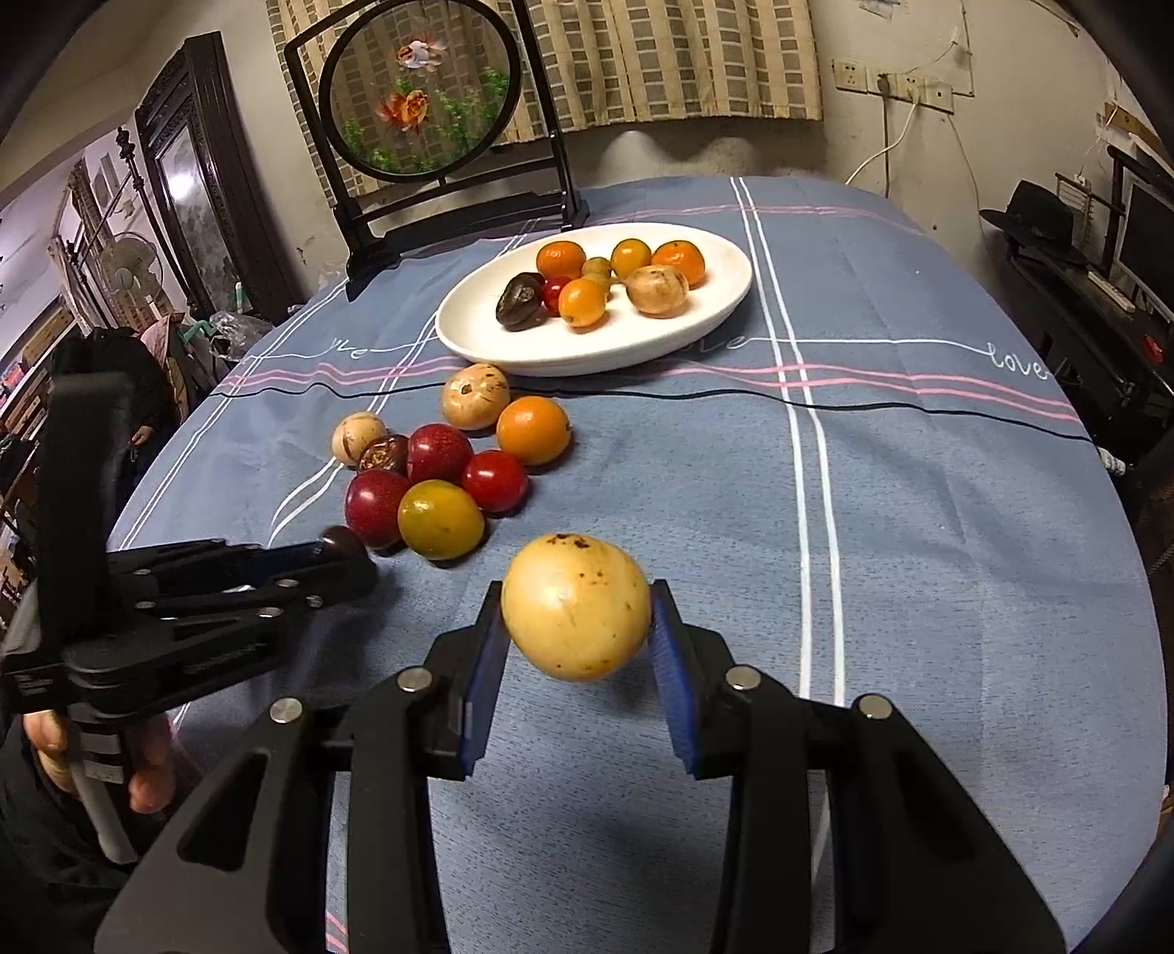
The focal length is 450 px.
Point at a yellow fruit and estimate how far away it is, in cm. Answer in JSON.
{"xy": [577, 606], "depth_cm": 9.8}
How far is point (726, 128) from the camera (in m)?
0.819
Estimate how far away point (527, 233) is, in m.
0.563
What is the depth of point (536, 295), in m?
0.328
